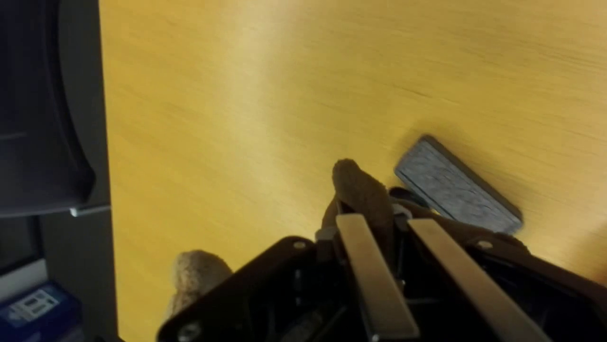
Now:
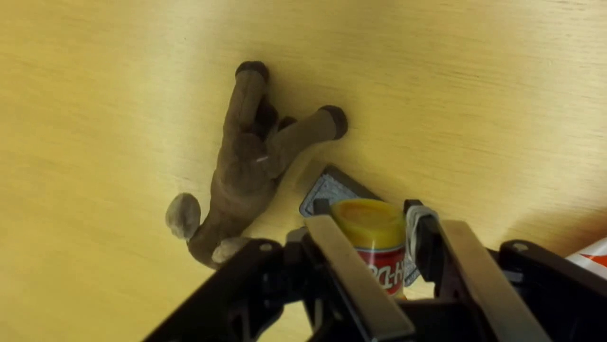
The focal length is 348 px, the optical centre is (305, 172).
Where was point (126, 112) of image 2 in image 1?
[250, 73]
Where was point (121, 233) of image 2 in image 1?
[230, 176]
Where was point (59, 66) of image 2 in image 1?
[200, 29]
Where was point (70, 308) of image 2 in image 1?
[179, 233]
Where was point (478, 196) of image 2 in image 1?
[572, 179]
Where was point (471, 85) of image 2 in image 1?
[584, 70]
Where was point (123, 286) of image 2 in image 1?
[225, 221]
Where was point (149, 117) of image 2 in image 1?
[269, 78]
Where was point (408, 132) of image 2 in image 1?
[509, 111]
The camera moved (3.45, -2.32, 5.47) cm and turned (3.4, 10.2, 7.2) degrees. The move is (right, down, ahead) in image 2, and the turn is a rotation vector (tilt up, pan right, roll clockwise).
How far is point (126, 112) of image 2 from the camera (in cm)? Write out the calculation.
Match in image 1: (250, 73)
Lens distortion: small
Corrected for the turn = (250, 73) rotated by (-3.4, -10.2, -7.2) degrees = (174, 103)
Parallax in x = 174 - 126 = 48 px
Pixels from centre = 174 - 305 = -131 px
Depth = (focal length × move right - pixels from centre × move ahead) / parallax = (348 × 3.45 - (-131) × 5.47) / 48 = (1200.6 - (-716.57)) / 48 = 1917.17 / 48 = 39.9 cm
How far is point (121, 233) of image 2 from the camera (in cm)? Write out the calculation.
Match in image 1: (230, 176)
Lens distortion: small
Corrected for the turn = (230, 176) rotated by (-3.4, -10.2, -7.2) degrees = (164, 212)
Parallax in x = 164 - 121 = 43 px
Pixels from centre = 164 - 305 = -141 px
Depth = (focal length × move right - pixels from centre × move ahead) / parallax = (348 × 3.45 - (-141) × 5.47) / 43 = (1200.6 - (-771.27)) / 43 = 1971.87 / 43 = 45.9 cm
